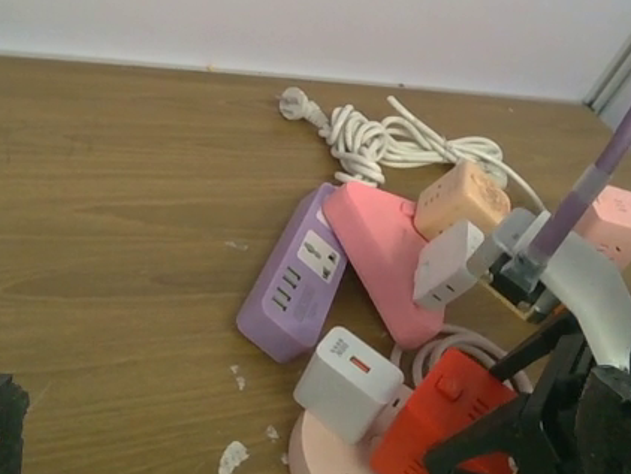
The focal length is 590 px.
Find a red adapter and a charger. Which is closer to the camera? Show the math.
Red adapter: at (458, 392), depth ≈ 30.5 cm
Charger: at (283, 314), depth ≈ 39.3 cm
Depths: 30.5 < 39.3
Answer: red adapter
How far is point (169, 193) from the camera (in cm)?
50.2
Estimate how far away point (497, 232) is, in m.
0.263
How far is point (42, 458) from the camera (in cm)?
32.1
